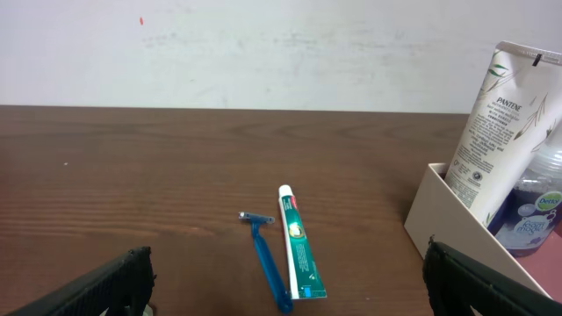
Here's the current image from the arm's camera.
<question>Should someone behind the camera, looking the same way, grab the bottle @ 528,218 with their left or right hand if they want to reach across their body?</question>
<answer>left</answer>
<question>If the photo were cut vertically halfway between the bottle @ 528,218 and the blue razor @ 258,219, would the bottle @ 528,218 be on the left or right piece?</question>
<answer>right</answer>
